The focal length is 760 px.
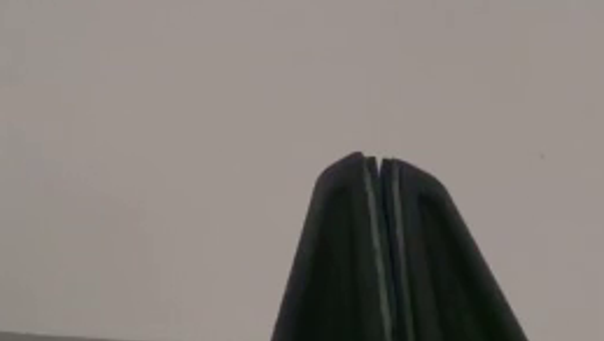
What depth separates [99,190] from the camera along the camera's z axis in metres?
0.384

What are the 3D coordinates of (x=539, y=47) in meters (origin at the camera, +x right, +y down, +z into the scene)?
(0.150, -0.077, 0.482)

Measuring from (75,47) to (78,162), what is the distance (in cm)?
8.9

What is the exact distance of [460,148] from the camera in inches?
16.50

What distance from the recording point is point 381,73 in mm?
457

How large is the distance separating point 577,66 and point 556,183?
0.341ft

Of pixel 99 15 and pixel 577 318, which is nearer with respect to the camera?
pixel 577 318

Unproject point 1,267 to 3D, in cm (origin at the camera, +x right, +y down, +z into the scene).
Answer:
(-13.8, 4.5, 35.2)

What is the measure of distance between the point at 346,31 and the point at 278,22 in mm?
43

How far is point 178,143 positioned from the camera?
409 mm

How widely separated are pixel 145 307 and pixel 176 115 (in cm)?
12.0

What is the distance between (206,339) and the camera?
0.335 metres

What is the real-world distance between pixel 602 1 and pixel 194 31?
27.8 cm

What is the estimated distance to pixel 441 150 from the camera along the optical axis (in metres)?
0.417

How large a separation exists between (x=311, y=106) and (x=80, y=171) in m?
0.131

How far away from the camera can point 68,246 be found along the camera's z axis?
1.188 ft

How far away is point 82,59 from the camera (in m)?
0.446

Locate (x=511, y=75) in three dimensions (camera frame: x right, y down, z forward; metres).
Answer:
(0.127, -0.057, 0.463)

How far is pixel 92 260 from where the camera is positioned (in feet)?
1.172
